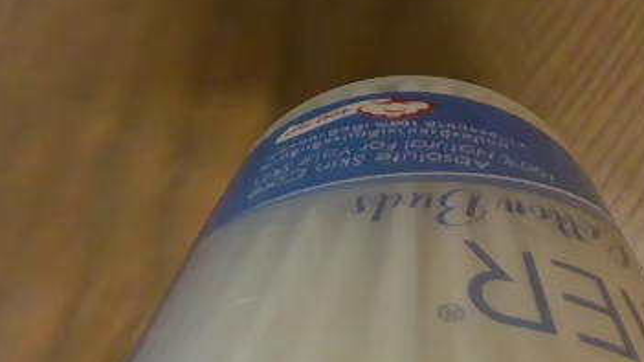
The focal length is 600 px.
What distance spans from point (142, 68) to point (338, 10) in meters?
0.067

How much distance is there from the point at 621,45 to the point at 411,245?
5.18 inches

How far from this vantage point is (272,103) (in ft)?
0.639

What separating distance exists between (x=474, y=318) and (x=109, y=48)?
17.6 centimetres

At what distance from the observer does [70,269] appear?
0.700 ft

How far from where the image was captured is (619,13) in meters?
0.163

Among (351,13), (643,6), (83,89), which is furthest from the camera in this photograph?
(83,89)

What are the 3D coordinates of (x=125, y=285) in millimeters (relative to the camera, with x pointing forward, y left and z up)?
(209, 65, -35)

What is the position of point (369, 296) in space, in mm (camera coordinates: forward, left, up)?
(62, -5, -12)

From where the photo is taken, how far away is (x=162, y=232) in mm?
204

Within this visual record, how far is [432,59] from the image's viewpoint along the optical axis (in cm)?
18.0

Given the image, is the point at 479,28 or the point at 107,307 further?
the point at 107,307

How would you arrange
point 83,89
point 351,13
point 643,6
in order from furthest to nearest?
point 83,89 → point 351,13 → point 643,6

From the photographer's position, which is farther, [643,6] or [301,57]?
[301,57]

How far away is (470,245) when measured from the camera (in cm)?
6.8

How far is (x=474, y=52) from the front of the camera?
17.6 centimetres

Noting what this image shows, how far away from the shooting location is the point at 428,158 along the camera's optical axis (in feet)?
0.275

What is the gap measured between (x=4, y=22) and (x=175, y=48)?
0.192 ft

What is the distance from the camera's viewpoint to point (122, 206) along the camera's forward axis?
20.6 cm

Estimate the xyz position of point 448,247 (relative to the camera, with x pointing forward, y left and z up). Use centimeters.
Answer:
(6.8, -1.5, -0.8)

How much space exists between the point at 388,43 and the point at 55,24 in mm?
108

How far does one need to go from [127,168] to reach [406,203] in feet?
0.489

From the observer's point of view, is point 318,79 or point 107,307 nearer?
point 318,79
